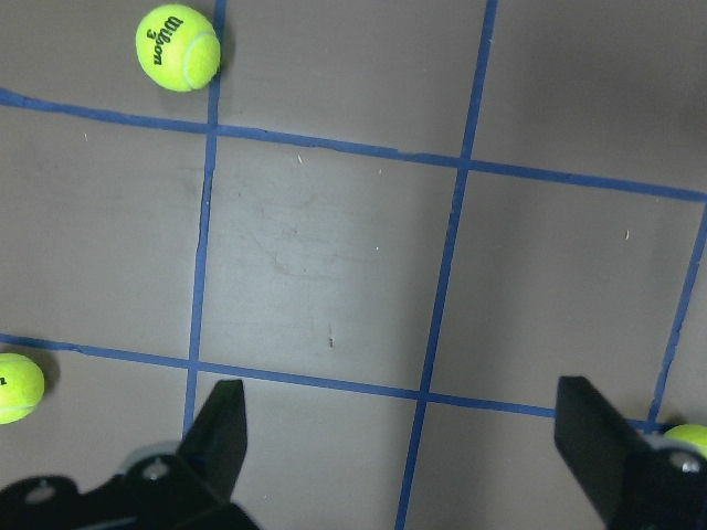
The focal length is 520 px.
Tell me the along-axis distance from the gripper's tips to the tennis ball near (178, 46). Approximately 279 mm.
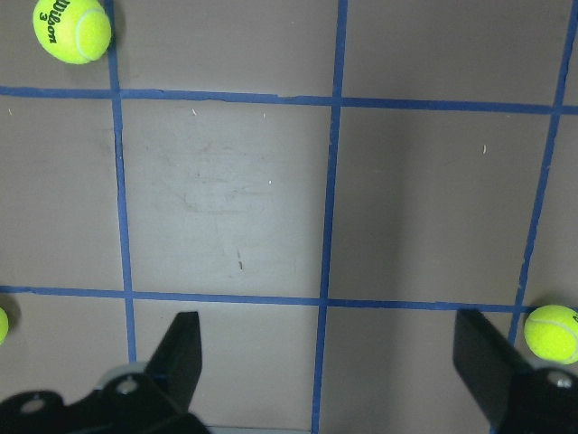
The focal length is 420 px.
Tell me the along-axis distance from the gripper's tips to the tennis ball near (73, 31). Approximately 251 mm.
